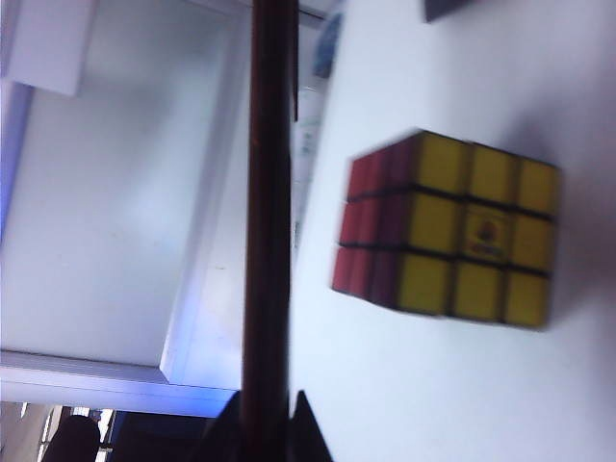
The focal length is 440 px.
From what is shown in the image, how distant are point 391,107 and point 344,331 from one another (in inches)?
6.40

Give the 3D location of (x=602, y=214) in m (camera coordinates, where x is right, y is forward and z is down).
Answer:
(0.091, 0.139, -0.005)

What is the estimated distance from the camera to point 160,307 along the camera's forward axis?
25.44 inches

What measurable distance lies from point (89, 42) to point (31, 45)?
69 mm

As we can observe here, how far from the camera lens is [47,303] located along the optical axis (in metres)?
0.606

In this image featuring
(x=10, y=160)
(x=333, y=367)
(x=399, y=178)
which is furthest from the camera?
(x=10, y=160)

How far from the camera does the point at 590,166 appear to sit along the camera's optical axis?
145 millimetres

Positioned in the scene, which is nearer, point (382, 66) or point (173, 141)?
point (382, 66)

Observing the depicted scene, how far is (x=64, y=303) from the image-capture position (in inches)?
24.08

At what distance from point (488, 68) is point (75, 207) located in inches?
22.68

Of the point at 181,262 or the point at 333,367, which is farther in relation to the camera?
the point at 181,262

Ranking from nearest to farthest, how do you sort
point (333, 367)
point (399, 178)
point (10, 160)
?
point (399, 178) → point (333, 367) → point (10, 160)

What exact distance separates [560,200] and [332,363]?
0.212 meters

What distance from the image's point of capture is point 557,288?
150 mm

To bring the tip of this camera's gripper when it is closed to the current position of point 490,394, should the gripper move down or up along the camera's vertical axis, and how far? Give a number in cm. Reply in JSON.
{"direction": "down", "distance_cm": 2.7}

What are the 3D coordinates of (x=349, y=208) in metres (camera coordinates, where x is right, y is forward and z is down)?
(0.015, 0.181, -0.009)

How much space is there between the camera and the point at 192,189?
0.649m

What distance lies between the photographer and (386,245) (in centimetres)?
14.4

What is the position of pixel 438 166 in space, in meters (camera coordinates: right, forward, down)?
(0.039, 0.138, -0.020)

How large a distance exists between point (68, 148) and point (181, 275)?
0.231 m

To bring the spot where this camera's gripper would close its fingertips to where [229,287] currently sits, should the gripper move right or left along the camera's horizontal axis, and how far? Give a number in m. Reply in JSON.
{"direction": "left", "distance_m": 0.117}

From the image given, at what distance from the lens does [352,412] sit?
27.7 centimetres

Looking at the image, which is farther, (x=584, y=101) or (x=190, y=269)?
(x=190, y=269)

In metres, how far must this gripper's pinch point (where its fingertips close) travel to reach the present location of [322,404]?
0.247

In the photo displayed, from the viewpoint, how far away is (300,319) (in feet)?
1.352

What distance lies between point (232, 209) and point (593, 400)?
562mm

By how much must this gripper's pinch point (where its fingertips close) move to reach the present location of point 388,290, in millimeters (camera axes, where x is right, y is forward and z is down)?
(32, 41, -18)
